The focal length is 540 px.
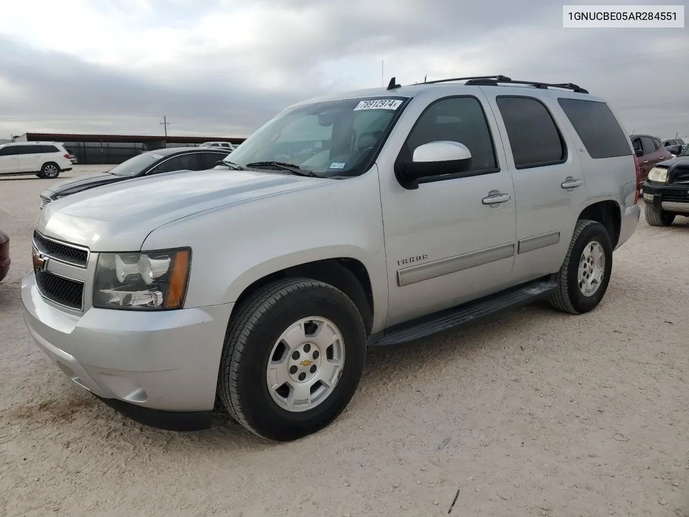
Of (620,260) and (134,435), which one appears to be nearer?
(134,435)

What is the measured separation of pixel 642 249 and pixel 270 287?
6.98m

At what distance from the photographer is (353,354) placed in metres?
2.87

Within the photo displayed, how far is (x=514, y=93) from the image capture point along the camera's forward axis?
404 centimetres

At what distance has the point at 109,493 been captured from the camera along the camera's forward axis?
7.83ft

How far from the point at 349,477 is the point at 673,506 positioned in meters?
1.37

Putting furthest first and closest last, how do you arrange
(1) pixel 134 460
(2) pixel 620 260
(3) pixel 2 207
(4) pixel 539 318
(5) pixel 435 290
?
1. (3) pixel 2 207
2. (2) pixel 620 260
3. (4) pixel 539 318
4. (5) pixel 435 290
5. (1) pixel 134 460

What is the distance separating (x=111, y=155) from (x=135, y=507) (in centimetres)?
4660

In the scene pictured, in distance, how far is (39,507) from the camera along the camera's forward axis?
7.55 feet

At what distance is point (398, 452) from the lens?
2662 mm

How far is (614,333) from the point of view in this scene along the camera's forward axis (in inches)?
168

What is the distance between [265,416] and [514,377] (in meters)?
1.74

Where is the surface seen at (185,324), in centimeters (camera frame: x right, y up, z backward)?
(-68, -28, -231)

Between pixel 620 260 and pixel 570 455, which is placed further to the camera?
pixel 620 260

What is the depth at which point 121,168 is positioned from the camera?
969cm

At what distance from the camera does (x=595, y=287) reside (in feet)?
15.5

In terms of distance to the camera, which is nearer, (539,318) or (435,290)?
(435,290)

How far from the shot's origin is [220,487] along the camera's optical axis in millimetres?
2424

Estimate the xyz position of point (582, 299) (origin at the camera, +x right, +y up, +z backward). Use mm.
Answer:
(2023, -346, -4570)

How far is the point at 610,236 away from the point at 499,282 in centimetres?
186

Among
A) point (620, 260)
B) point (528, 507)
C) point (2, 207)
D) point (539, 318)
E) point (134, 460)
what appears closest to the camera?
point (528, 507)

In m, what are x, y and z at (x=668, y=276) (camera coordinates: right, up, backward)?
(3.68, -0.20, -6.09)

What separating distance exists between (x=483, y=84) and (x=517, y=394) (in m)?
2.18
